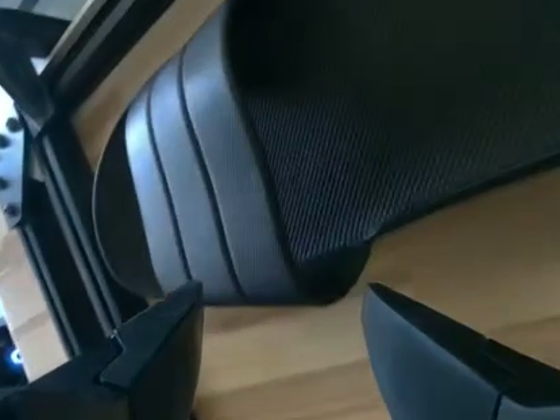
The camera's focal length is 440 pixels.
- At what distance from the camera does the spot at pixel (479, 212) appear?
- Somewhere near 156 mm.
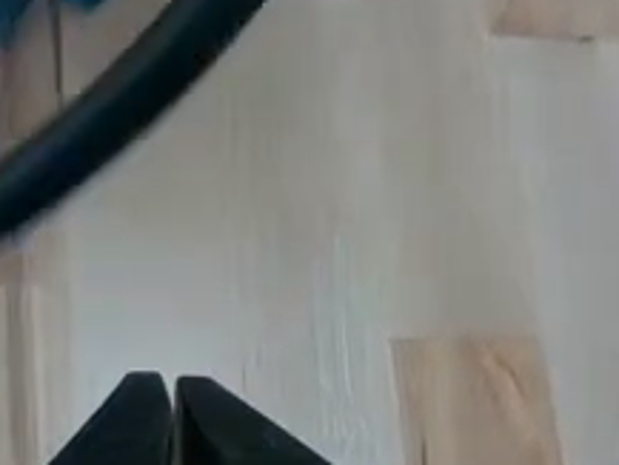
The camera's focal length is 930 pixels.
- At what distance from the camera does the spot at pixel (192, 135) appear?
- Somewhere near 263 mm.
